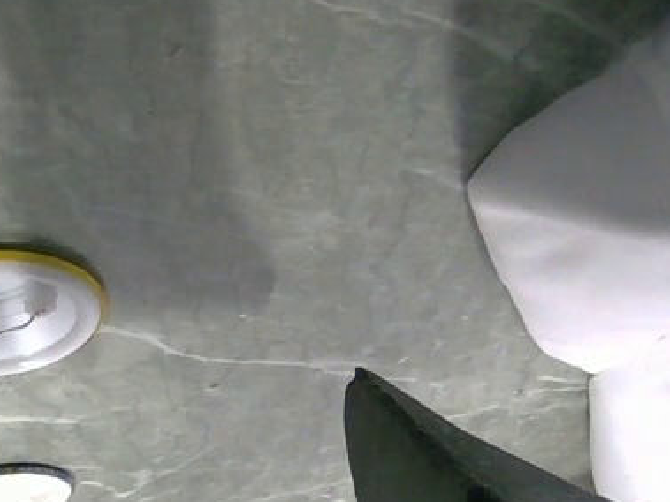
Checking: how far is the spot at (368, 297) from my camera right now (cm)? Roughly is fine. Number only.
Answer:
18
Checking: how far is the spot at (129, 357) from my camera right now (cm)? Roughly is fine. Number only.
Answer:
17
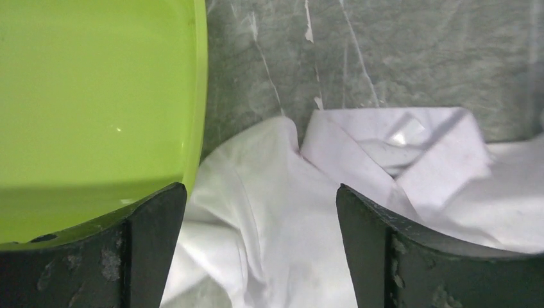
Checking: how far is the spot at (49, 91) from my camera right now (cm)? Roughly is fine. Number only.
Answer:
27
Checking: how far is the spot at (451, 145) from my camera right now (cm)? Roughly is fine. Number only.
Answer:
26
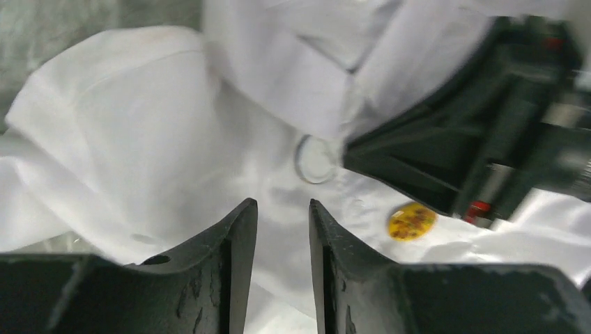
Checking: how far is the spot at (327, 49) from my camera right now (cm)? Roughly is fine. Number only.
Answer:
20
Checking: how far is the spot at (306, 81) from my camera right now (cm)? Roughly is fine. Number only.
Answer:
18
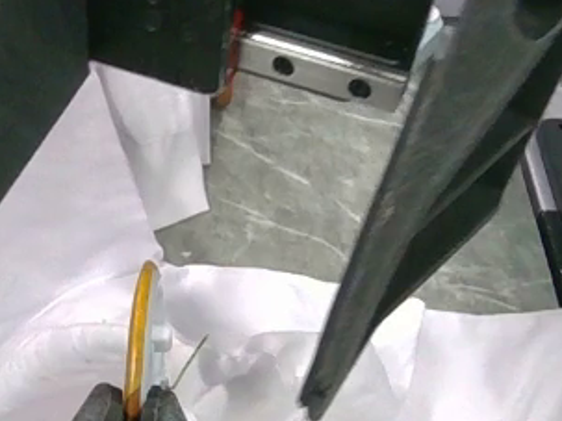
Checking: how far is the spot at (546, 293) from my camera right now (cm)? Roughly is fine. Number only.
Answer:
47
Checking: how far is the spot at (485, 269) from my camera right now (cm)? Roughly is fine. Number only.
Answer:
49
